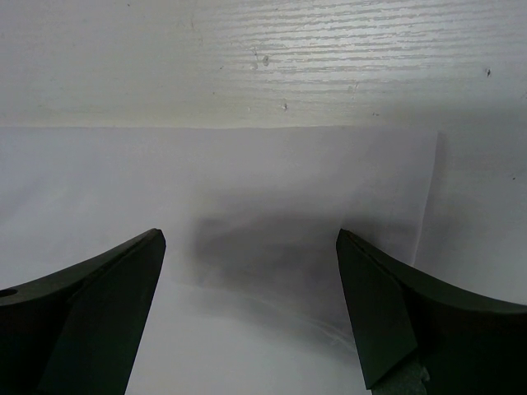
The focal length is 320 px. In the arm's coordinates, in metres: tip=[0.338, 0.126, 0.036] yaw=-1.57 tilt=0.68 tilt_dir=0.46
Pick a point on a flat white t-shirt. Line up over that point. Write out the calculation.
Flat white t-shirt: pixel (247, 181)
Where the gripper would land: (268, 220)
Gap right in the image ~ -0.012 m
Gap up in the image ~ 0.020 m
Image right, in the arm's axes = (cos(yaw), sin(yaw)) = (cos(-1.57), sin(-1.57)) = (0.001, -1.000)
Image up, in the arm's axes = (-sin(yaw), cos(yaw)) = (1.000, 0.001)
Move = gap right * image right + gap up * image up = -0.012 * (0.001, -1.000) + 0.020 * (1.000, 0.001) = (0.020, 0.012) m
Goal = tip + move = (0.338, 0.126) + (0.020, 0.012) = (0.358, 0.138) m
Length of the move = sqrt(0.020**2 + 0.012**2) = 0.023 m
Lined up already (within 0.02 m)? 0.023 >= 0.02, so no
